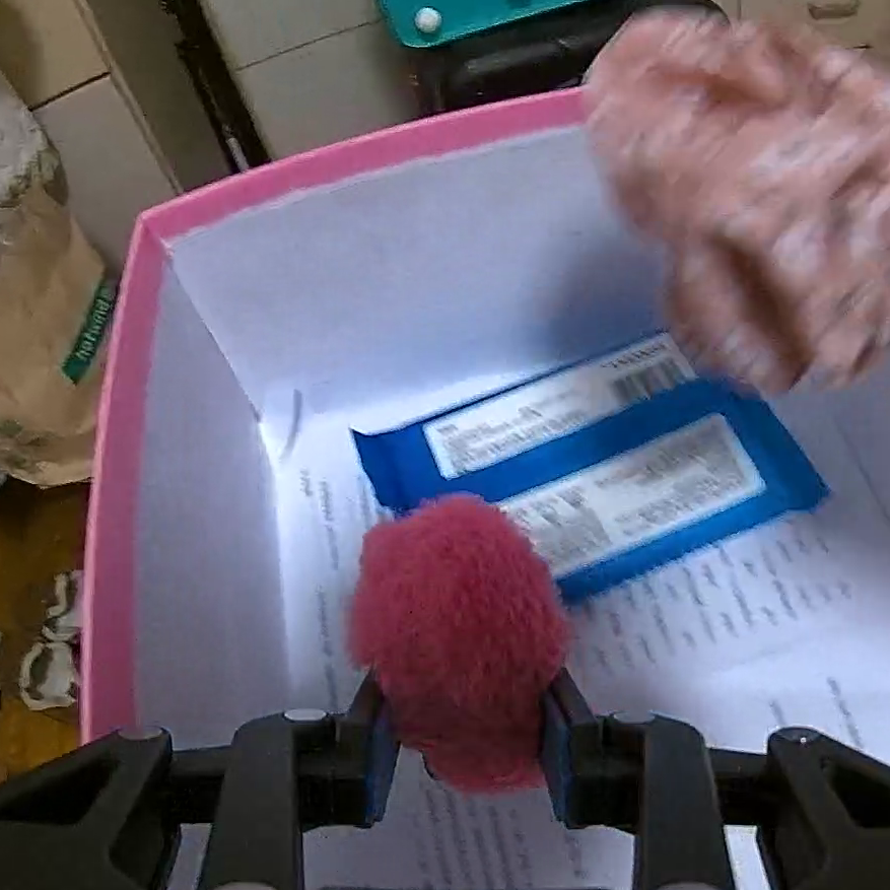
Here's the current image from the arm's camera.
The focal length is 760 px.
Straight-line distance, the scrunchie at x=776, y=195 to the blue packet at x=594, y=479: 0.150 meters.
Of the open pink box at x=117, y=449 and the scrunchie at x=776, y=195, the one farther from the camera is the open pink box.
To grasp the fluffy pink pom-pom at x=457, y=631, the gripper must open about 0.043 meters.
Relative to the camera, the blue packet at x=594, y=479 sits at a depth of 0.239 meters.
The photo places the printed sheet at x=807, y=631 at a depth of 0.215 meters.
